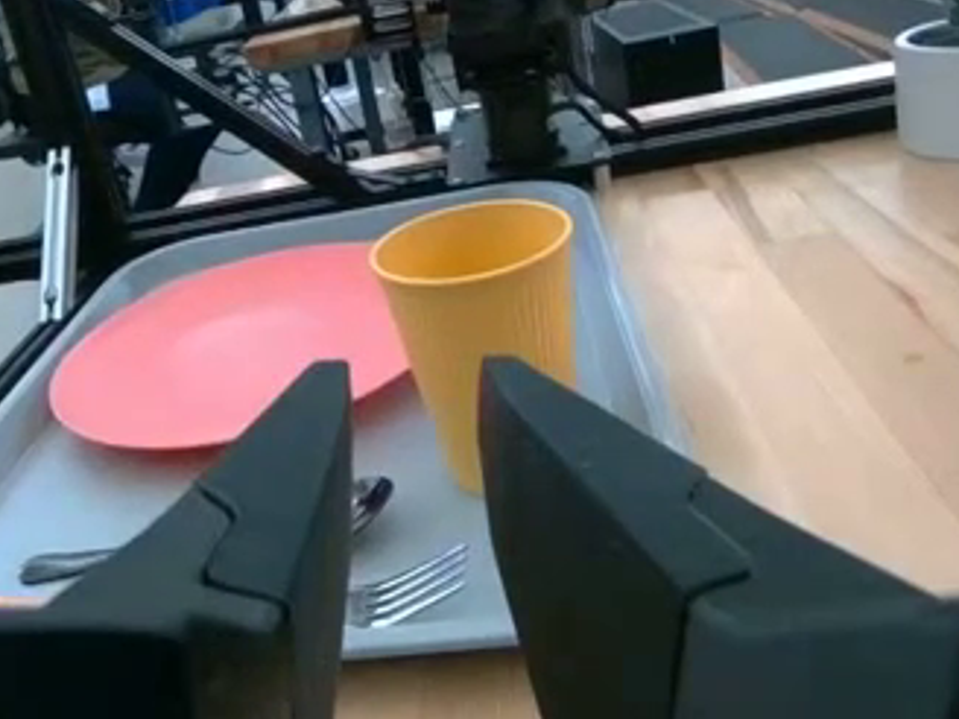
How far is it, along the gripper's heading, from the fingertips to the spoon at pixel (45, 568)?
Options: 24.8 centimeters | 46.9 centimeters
24.8 centimeters
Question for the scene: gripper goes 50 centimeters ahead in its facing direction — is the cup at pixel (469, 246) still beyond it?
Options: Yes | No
No
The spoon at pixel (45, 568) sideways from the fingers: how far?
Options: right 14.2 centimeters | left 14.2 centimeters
left 14.2 centimeters
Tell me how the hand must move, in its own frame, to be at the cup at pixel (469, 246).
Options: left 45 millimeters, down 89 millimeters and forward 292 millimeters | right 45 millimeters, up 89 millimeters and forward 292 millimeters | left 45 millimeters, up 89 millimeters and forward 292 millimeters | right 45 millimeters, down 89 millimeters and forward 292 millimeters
right 45 millimeters, down 89 millimeters and forward 292 millimeters
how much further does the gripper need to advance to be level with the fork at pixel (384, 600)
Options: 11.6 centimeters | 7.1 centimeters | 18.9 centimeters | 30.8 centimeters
18.9 centimeters
